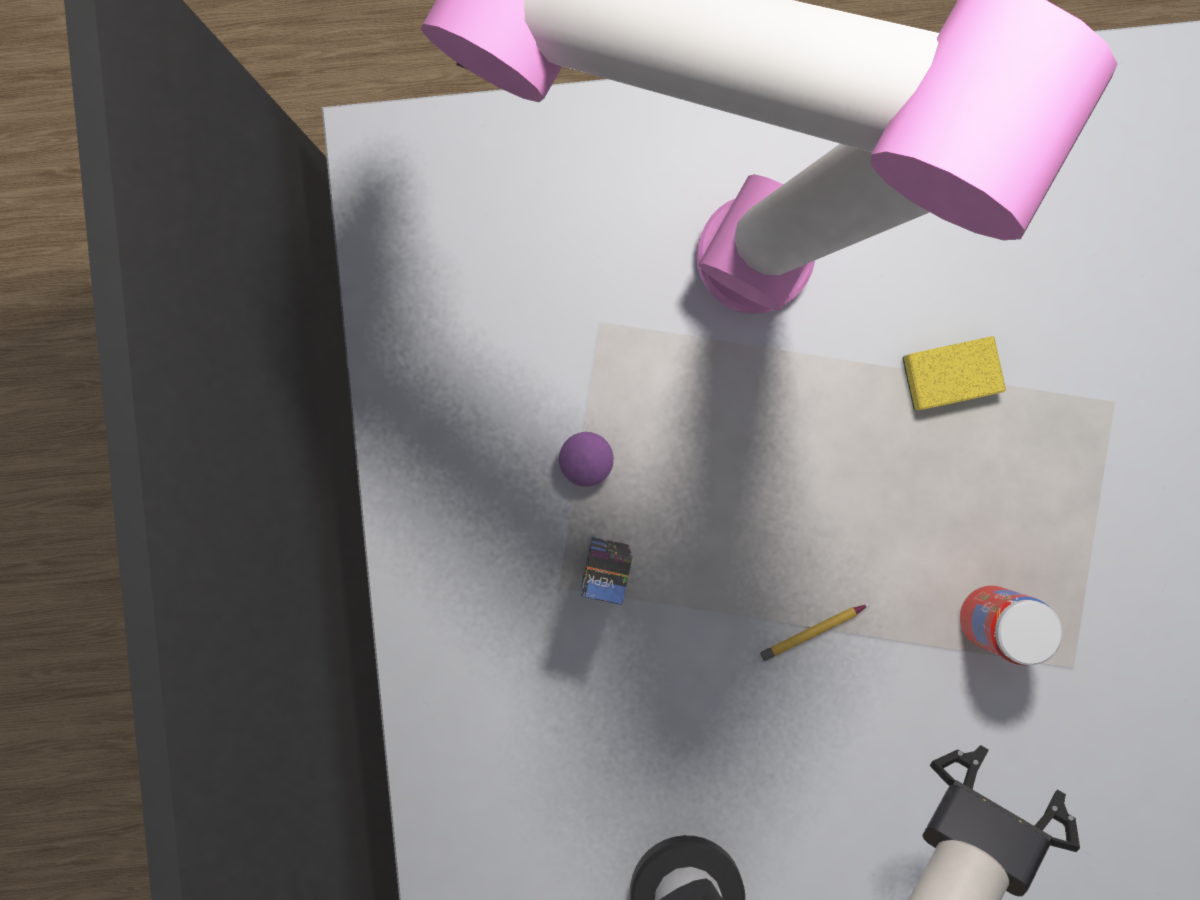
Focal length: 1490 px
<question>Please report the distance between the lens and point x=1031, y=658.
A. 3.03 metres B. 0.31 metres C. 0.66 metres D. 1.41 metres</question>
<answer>D</answer>
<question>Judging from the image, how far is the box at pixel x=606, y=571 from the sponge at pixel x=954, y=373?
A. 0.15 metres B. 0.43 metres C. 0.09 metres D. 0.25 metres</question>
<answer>B</answer>
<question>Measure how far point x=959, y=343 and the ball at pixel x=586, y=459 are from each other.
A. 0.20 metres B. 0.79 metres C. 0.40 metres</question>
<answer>C</answer>
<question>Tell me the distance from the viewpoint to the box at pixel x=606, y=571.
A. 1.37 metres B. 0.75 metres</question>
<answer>A</answer>
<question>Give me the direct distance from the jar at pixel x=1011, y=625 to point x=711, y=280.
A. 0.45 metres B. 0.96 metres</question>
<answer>A</answer>
